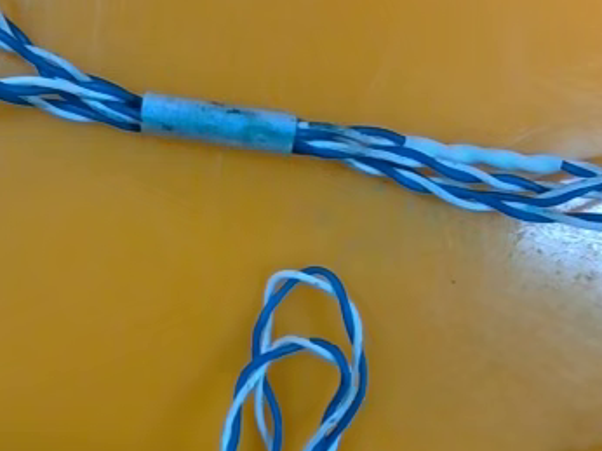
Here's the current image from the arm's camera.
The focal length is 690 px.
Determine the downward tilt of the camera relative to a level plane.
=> roughly 82 degrees
